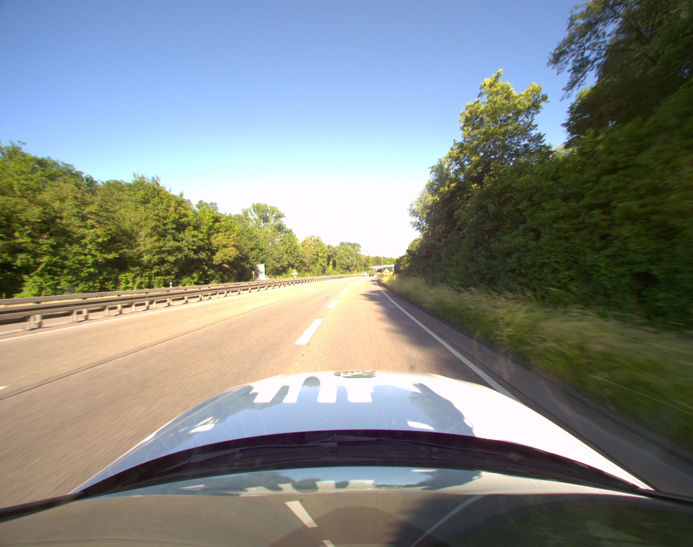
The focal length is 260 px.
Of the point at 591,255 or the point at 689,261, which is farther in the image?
the point at 591,255

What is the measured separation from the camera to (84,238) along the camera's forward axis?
1034 inches

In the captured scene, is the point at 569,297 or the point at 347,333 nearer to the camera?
the point at 347,333

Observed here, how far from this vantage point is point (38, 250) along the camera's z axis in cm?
2098

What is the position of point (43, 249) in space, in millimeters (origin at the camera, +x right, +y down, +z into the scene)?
(-25181, -1800, 21198)

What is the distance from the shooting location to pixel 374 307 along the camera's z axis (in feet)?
38.5

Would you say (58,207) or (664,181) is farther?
(58,207)

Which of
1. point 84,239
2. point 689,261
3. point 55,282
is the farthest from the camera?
point 84,239

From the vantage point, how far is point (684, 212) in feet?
17.6

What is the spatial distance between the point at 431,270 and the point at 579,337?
73.8 ft

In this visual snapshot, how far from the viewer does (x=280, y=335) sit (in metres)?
6.66

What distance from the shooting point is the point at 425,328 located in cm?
712

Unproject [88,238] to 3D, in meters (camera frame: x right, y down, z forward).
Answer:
(-25.08, -3.13, 24.78)

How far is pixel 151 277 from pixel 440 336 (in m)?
37.9

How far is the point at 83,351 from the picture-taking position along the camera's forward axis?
210 inches

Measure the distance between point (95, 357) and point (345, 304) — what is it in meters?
9.54

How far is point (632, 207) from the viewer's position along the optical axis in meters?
5.94

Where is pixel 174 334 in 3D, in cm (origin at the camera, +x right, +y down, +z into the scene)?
(-459, 161, 673)

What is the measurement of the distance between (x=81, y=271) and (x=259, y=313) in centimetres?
2581

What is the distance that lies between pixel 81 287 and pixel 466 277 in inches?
1304

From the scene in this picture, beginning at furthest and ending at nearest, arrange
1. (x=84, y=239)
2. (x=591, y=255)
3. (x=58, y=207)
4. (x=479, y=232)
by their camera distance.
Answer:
1. (x=84, y=239)
2. (x=58, y=207)
3. (x=479, y=232)
4. (x=591, y=255)

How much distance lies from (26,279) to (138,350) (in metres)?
26.7

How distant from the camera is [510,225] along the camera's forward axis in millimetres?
11306
